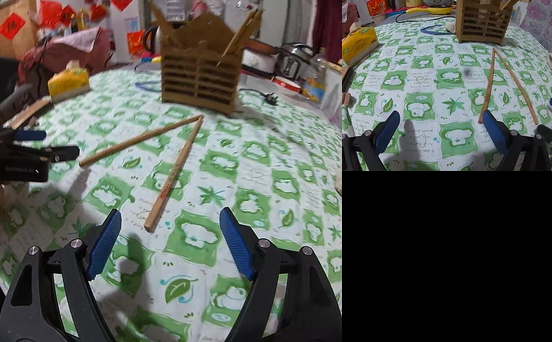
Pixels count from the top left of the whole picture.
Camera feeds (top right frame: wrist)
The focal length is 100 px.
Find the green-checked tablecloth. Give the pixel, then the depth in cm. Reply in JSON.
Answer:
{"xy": [424, 86], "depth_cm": 15.9}

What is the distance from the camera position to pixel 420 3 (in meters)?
0.65

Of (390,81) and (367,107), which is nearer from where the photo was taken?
(367,107)

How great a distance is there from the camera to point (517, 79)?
0.18 meters

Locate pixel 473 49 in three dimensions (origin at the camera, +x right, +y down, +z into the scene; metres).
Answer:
(0.067, -0.090, 0.240)

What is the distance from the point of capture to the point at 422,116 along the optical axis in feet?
0.42

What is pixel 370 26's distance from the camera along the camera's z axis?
143.7 centimetres

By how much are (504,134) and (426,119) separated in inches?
3.71

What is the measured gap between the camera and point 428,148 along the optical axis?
4.03 inches

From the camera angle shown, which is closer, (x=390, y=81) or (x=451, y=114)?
(x=451, y=114)

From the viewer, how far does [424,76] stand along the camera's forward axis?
0.17m

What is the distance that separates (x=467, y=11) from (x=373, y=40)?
0.26 metres

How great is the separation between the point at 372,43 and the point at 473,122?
11.89 inches

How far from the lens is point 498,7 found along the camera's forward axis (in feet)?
0.58

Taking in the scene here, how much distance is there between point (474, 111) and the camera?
0.14 m

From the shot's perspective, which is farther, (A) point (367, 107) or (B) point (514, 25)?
(B) point (514, 25)

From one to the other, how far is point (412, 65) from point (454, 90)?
0.312 ft

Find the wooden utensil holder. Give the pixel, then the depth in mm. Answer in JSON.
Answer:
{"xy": [482, 27], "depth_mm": 226}

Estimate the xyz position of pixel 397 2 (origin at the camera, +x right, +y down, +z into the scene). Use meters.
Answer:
(-0.430, -0.735, 0.605)
